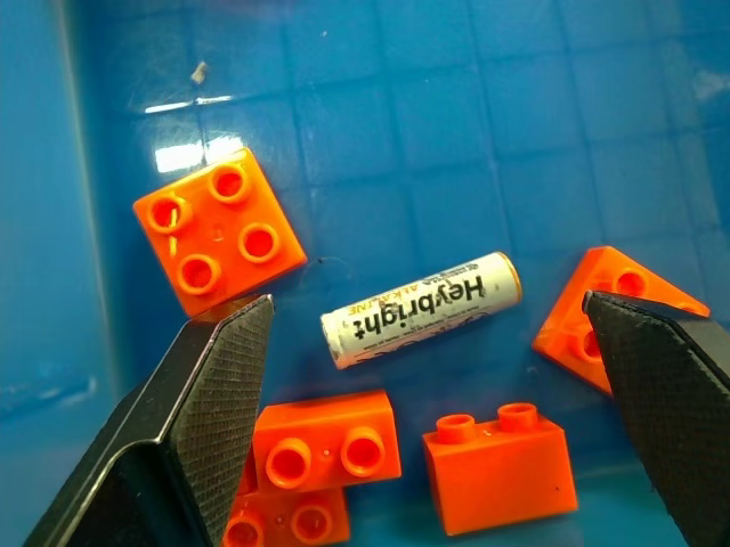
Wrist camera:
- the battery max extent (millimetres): 51
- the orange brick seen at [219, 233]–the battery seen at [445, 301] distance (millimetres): 59
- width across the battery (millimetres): 14
